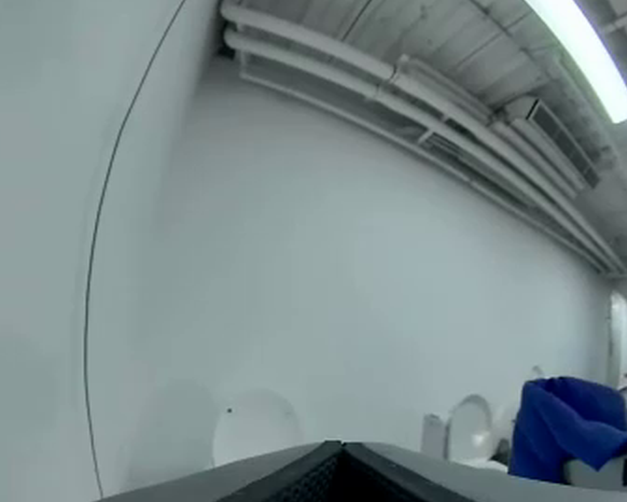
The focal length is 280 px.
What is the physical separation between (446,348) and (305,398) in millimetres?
1157

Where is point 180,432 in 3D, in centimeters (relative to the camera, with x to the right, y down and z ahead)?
(-69.3, 87.8, 116.4)

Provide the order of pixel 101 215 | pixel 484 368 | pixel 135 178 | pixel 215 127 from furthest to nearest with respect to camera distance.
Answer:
pixel 484 368 > pixel 215 127 > pixel 135 178 > pixel 101 215

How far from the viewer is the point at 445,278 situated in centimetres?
199.9

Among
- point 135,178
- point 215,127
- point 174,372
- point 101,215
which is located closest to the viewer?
point 101,215

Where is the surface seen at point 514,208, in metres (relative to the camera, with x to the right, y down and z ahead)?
(1.966, -0.497, 2.451)

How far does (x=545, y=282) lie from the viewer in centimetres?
264.8

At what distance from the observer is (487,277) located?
2214 millimetres

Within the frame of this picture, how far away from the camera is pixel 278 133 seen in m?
1.715

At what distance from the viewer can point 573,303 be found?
2944 mm

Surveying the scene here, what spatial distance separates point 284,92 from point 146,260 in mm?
1273

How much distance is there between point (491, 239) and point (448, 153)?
2.892 ft

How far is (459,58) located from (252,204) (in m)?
1.642

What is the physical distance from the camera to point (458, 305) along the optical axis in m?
2.005

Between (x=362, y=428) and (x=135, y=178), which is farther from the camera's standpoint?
(x=362, y=428)

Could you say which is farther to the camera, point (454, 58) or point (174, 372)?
point (454, 58)

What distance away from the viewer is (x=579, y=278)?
3137 mm

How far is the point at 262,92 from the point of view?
1731mm

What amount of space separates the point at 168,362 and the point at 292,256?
854 millimetres

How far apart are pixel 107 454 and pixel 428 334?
76.62 inches

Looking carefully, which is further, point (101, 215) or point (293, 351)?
point (293, 351)

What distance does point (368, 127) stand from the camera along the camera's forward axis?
1908 mm

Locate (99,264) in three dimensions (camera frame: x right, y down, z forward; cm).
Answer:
(-62.5, 1.6, 73.1)
